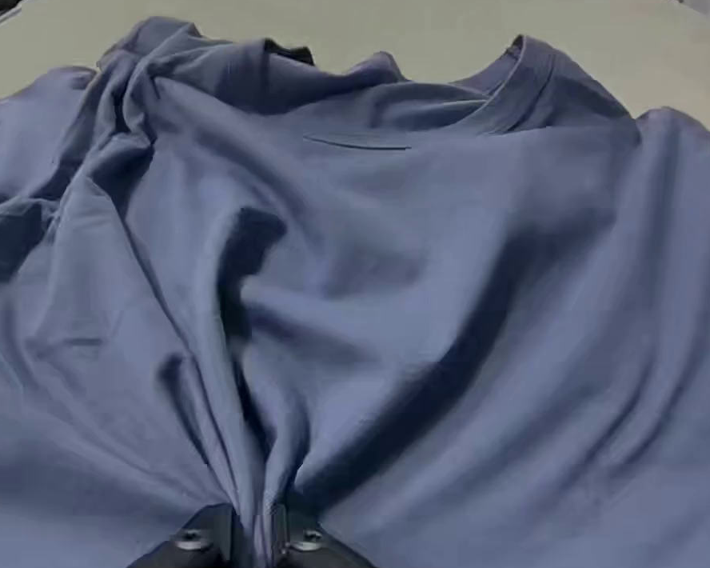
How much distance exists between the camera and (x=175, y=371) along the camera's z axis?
0.133m

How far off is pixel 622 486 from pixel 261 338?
0.137m

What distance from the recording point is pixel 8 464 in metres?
0.110

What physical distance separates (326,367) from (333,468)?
33 millimetres

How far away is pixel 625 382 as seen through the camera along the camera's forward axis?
0.492ft

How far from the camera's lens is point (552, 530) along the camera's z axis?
0.414ft

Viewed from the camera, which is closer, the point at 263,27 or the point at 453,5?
the point at 263,27

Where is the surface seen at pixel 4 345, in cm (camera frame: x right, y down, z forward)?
(-13.3, 2.2, 13.7)

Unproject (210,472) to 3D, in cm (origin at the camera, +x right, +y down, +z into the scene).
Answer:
(-3.9, 5.3, 11.6)

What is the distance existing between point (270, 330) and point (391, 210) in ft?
0.218

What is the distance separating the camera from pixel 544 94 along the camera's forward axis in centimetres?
21.2

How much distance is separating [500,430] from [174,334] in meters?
0.110

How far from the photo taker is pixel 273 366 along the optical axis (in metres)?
0.141

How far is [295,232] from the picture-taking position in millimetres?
173

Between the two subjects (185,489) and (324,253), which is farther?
(324,253)

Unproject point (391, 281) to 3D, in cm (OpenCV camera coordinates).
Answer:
(1.3, -0.1, 16.1)

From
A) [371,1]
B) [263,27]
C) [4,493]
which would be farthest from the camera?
[371,1]

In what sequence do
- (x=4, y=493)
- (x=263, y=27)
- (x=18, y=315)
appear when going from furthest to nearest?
(x=263, y=27), (x=18, y=315), (x=4, y=493)

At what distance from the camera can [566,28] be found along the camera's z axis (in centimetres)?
42.6

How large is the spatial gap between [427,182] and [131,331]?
12.6 centimetres

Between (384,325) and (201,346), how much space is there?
0.196ft

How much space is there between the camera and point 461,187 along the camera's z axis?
17.8 cm

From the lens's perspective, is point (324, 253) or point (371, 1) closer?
point (324, 253)
